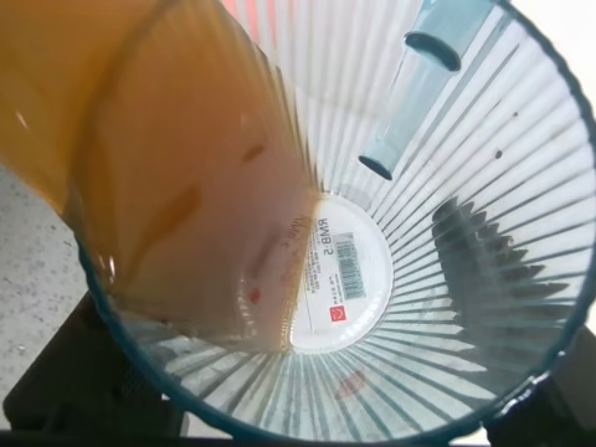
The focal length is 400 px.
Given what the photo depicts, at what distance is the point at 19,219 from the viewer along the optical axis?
0.749ft

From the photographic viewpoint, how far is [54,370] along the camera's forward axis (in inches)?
2.63

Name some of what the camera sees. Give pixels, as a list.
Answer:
- cup (443, 260)

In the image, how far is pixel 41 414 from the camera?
6.0 cm

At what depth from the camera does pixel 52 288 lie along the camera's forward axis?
261mm

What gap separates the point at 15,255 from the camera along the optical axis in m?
0.23

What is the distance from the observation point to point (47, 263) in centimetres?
25.3

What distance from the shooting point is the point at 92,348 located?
0.07 metres

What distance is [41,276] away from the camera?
0.821 ft
